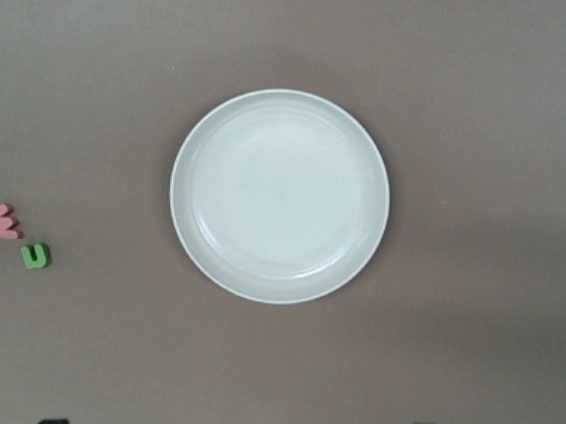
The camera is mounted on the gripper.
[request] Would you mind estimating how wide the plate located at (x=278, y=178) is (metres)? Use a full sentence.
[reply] The estimated width of the plate located at (x=278, y=178) is 0.199 m.
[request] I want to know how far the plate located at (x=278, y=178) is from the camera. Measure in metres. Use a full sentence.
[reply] The range from the camera to the plate located at (x=278, y=178) is 0.538 m.
